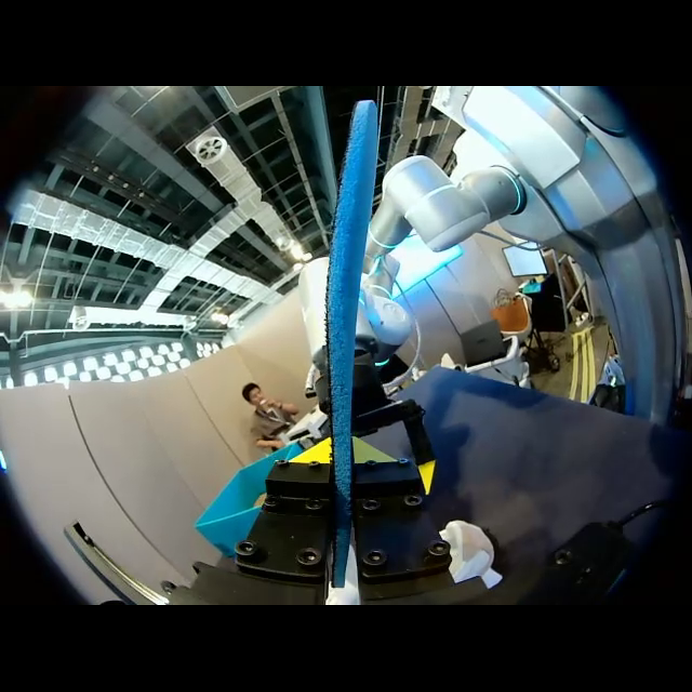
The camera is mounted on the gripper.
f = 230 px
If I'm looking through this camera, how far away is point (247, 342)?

2.60 m

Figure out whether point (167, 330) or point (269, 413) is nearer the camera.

point (269, 413)

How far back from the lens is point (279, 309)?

2.44 m

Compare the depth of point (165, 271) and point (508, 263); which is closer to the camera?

point (508, 263)

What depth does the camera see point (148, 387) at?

1.54 m

